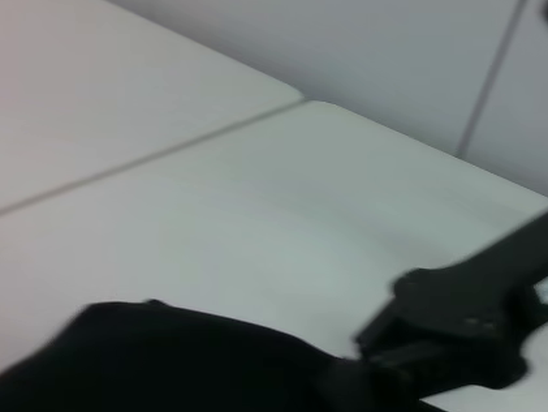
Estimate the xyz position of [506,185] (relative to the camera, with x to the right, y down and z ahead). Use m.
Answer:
(0.221, -0.019, 0.747)

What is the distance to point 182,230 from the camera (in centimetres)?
49.2

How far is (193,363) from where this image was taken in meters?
0.351

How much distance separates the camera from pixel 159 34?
0.838m

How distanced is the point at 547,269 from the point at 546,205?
414 mm

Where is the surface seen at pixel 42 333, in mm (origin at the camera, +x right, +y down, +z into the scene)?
(-106, 58, 369)

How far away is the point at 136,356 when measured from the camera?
348mm

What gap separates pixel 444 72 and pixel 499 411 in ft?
1.453

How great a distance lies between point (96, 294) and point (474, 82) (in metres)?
0.493

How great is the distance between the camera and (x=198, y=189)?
0.549m

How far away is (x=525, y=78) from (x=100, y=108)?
0.395m

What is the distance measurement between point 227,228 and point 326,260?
0.220ft

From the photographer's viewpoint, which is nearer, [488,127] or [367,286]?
[367,286]

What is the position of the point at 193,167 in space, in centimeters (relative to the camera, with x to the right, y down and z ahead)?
(-5.8, -2.8, 57.9)

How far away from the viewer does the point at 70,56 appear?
2.312 feet

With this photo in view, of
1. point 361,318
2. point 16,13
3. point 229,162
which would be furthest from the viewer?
point 16,13

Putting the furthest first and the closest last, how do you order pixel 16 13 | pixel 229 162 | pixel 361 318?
pixel 16 13, pixel 229 162, pixel 361 318

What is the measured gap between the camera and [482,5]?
751 mm

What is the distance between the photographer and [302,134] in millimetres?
706

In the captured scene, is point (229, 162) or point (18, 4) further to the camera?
point (18, 4)

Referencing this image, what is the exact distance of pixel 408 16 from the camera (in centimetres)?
78.4

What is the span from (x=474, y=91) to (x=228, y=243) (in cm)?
38.4

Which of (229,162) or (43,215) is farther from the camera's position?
(229,162)
